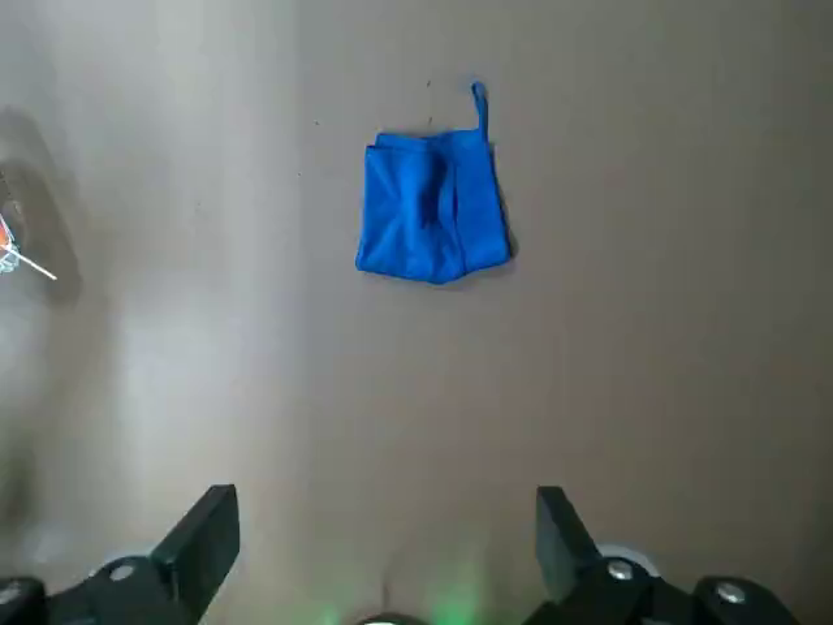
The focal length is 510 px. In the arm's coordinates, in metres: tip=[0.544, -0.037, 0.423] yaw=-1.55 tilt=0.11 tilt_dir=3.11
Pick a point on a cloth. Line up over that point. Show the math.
Cloth: at (432, 222)
Going straight down, the gripper lands at: (413, 280)
Gap right in the image ~ 0.021 m
Gap up in the image ~ 0.063 m
Image right, in the arm's axes = (cos(yaw), sin(yaw)) = (cos(-1.55), sin(-1.55)) = (0.021, -1.000)
Image up, in the arm's axes = (-sin(yaw), cos(yaw)) = (1.000, 0.021)
Move = gap right * image right + gap up * image up = 0.021 * (0.021, -1.000) + 0.063 * (1.000, 0.021) = (0.063, -0.020) m
Goal = tip + move = (0.544, -0.037) + (0.063, -0.020) = (0.607, -0.057) m
Length of the move = sqrt(0.063**2 + (-0.020)**2) = 0.066 m
Lined up before moving (within 0.02 m)? 0.066 >= 0.02, so no
